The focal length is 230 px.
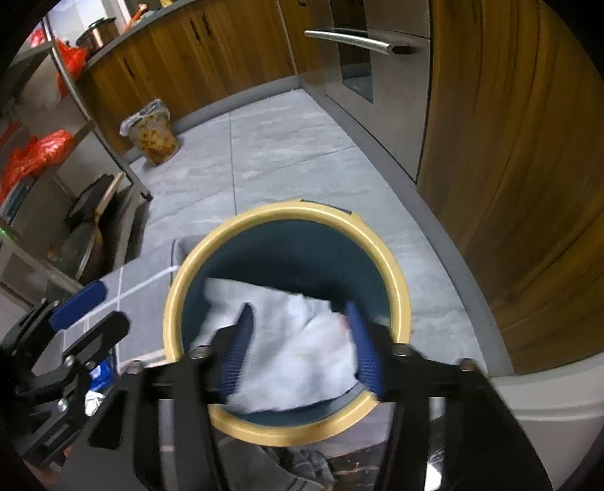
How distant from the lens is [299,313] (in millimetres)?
303

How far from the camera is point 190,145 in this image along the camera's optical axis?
1.011 metres

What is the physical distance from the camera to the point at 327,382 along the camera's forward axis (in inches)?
9.84

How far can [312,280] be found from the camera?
373 millimetres

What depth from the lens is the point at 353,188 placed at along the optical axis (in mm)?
628

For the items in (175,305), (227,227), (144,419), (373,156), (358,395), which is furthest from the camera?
(373,156)

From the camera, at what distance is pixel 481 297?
1.060 ft

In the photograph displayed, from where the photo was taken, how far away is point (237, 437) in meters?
0.148

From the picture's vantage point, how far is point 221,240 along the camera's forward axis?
273mm

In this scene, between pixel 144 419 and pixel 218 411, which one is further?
pixel 218 411

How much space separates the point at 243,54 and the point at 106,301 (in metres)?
1.250

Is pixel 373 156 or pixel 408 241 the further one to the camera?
pixel 373 156

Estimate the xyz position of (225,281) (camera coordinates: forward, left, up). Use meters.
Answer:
(0.292, 0.102, -0.042)

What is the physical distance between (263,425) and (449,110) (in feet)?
1.484

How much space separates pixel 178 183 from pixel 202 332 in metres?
0.789

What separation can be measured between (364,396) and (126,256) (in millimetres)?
886

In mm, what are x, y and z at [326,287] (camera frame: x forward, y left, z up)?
(378, -39, -63)

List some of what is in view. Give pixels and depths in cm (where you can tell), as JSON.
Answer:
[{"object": "filled plastic bag", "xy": [152, 132], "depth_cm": 83.1}, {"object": "white paper towel", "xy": [295, 340], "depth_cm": 28.6}, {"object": "metal rack", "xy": [76, 150]}]
